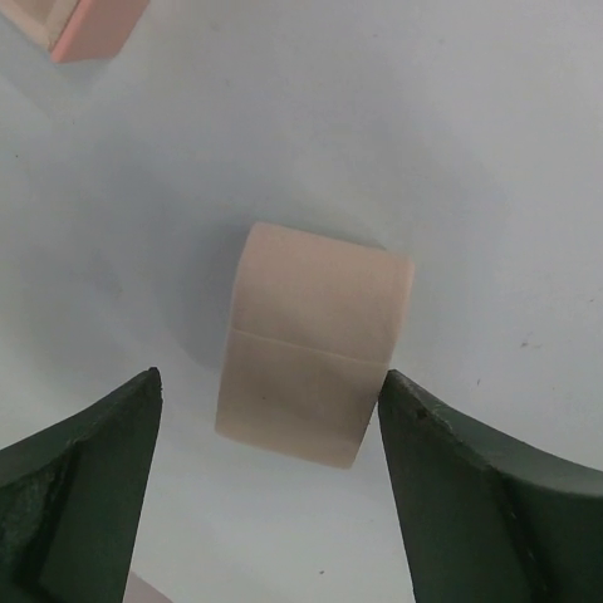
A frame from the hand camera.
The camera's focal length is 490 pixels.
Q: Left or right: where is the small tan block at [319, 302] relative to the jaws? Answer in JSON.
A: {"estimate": "right"}
